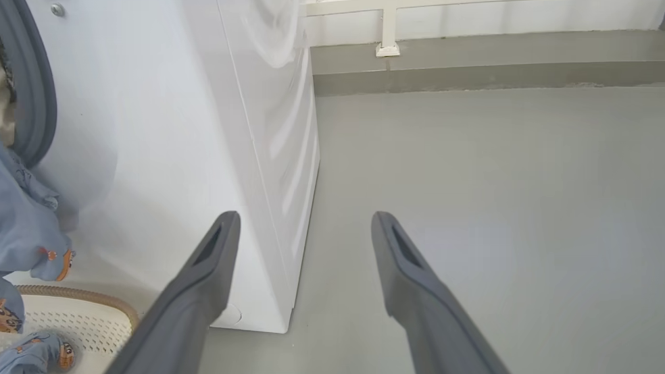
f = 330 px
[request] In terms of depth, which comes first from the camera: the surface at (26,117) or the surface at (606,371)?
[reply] surface at (26,117)
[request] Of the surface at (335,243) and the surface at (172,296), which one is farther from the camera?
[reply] surface at (335,243)
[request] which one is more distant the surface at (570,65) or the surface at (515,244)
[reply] surface at (570,65)
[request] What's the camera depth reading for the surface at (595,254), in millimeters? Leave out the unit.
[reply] 544
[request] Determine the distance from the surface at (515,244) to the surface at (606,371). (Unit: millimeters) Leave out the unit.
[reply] 191
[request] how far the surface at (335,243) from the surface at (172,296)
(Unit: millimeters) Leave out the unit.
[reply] 524
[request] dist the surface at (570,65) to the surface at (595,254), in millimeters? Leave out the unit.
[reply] 566
